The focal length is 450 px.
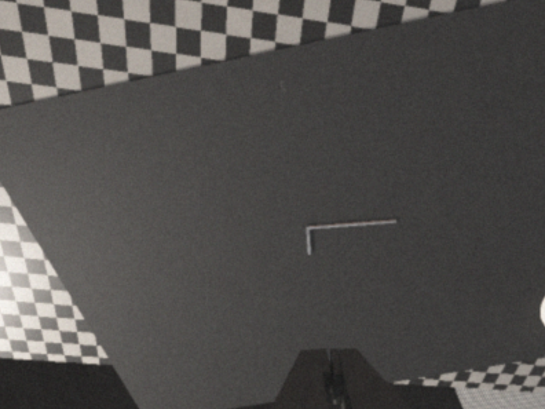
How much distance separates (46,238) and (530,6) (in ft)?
1.449

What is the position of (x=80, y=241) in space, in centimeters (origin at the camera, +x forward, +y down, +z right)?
(43.3, 3.7, -17.6)

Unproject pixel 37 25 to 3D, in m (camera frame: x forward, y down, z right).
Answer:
(0.357, -0.123, -0.165)

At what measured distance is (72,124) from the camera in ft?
1.265

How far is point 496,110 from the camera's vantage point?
36.9cm

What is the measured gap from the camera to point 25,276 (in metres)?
0.454

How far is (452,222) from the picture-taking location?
1.359ft

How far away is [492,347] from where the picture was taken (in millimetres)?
483

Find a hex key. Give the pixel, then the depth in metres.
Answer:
(342,225), 0.415 metres

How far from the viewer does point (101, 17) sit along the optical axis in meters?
0.353

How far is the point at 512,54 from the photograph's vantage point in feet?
1.151

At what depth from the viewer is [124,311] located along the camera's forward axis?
46.9cm
